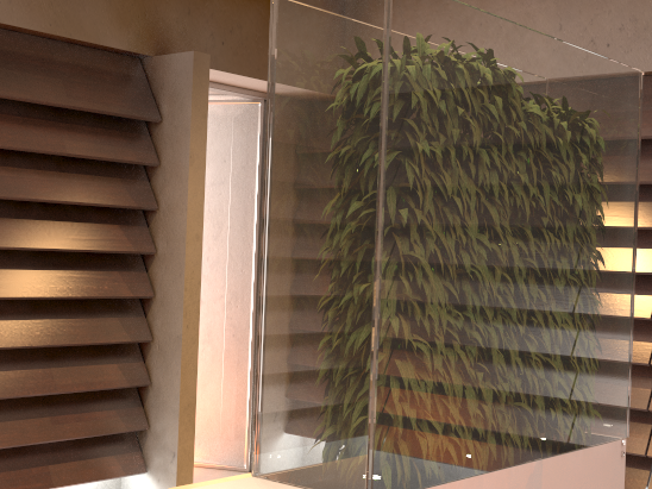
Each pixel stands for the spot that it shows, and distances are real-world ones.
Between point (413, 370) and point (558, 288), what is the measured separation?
0.76m

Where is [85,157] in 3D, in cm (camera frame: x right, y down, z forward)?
(-97, -35, 419)

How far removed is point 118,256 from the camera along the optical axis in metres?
4.45

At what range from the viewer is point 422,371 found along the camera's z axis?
257 cm

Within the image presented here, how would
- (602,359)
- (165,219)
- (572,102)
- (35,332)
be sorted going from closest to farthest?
(572,102) < (602,359) < (35,332) < (165,219)

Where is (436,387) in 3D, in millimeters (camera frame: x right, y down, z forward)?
(268, 350, 2613)

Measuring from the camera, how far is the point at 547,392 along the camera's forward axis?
308cm

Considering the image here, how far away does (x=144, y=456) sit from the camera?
14.8 feet

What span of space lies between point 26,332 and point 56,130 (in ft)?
2.66

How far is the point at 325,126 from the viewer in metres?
2.51

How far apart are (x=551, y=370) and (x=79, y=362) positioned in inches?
79.8

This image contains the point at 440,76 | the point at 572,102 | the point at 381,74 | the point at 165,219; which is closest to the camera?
the point at 381,74

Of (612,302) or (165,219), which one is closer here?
(612,302)

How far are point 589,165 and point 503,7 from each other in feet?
6.58

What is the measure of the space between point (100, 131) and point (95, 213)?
34 centimetres

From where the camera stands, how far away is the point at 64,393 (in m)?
4.15

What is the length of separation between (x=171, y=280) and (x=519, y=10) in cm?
206

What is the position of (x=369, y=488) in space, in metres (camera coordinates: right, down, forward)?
(0.10, 0.55, 2.41)

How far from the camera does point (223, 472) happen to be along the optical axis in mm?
5501

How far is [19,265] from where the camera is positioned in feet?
13.2

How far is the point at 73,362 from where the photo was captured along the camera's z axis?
13.9 feet

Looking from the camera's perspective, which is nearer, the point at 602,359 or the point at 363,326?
the point at 363,326

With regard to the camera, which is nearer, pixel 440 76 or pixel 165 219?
pixel 440 76
